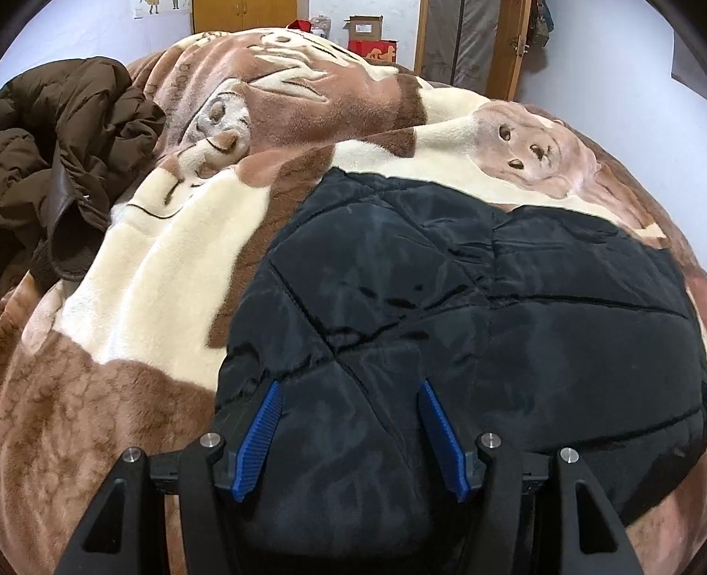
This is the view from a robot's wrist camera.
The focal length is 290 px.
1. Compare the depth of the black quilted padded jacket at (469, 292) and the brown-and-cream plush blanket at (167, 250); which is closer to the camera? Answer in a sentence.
Pretty sure it's the black quilted padded jacket.
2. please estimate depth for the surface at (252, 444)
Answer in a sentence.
Its depth is about 7.1 centimeters.
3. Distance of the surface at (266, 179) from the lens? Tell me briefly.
Close to 34.7 centimeters.
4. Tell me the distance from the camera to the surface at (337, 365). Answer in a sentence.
It's roughly 11.8 centimeters from the lens.
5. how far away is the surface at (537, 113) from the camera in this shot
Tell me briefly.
Around 76.2 centimeters.
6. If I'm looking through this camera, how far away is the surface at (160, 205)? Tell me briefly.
Roughly 29.7 centimeters from the viewpoint.
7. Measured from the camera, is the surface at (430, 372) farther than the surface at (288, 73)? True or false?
false
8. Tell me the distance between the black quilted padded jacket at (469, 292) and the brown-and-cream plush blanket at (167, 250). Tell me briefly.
Best guess: 27.6 centimeters.
